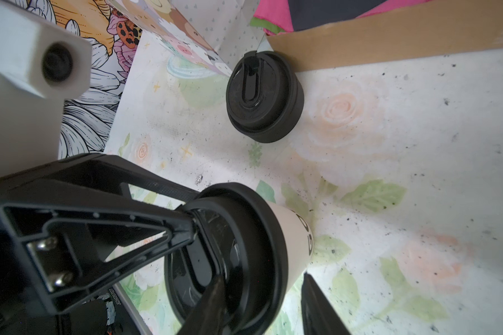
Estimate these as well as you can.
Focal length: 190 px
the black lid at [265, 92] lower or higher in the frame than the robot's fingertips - Higher.
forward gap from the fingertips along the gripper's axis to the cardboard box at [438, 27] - 11 centimetres.
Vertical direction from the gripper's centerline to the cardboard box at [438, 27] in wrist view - Up.
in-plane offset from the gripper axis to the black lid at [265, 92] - Right 0 centimetres, up 7 centimetres.
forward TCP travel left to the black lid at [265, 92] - 15 centimetres.
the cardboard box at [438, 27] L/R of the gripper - Right.
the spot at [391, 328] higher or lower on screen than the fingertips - Lower.
